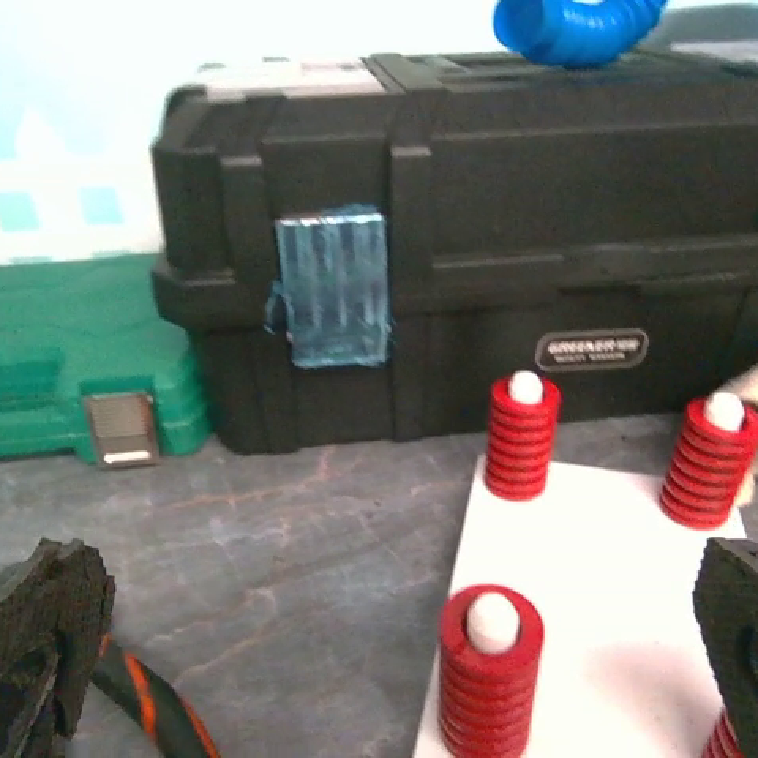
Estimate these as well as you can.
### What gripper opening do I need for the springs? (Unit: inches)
1.1

